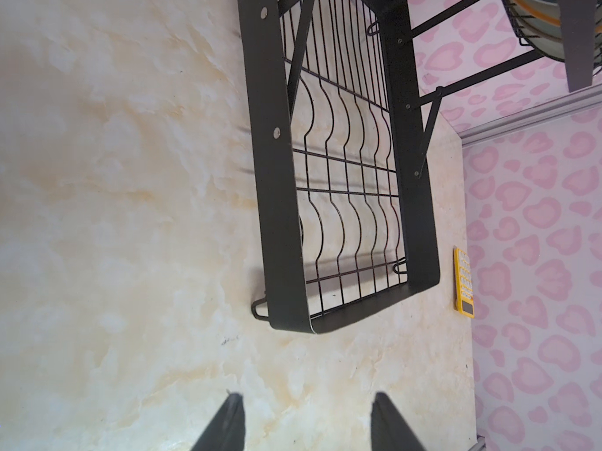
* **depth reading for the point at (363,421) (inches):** 14.5
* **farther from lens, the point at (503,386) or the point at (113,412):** point at (503,386)
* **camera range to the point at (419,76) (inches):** 26.1
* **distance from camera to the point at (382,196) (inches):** 17.3
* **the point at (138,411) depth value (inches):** 7.9
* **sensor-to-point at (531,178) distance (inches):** 28.8
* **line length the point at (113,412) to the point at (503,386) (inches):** 32.4
